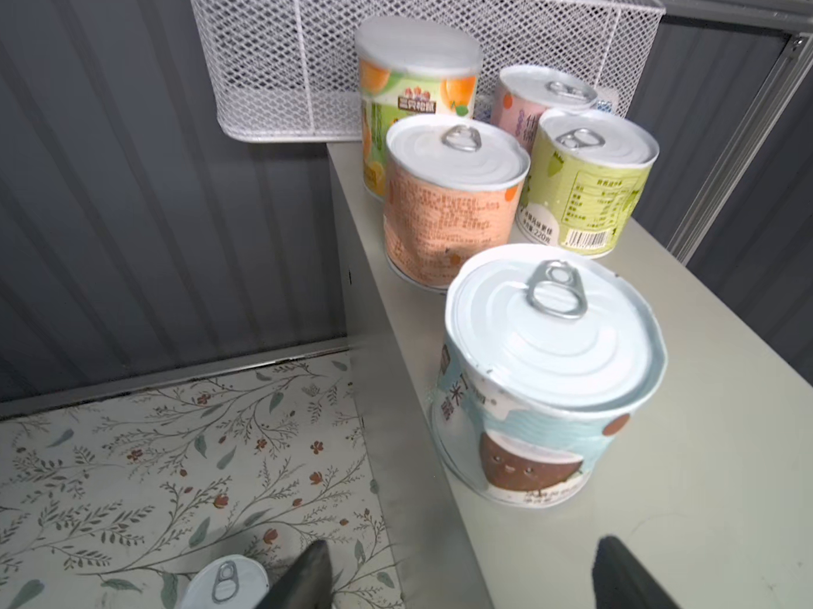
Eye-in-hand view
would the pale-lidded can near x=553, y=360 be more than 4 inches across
No.
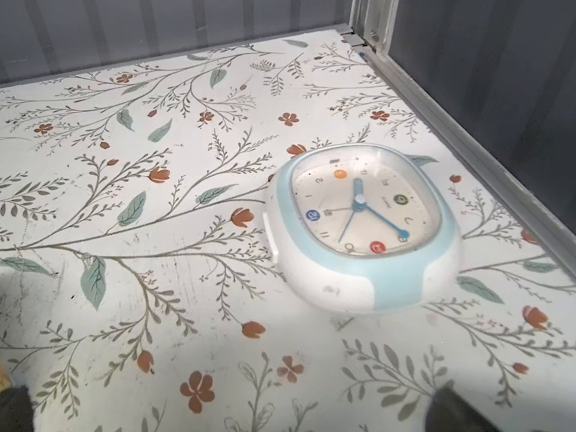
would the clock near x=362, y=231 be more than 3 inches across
Yes.
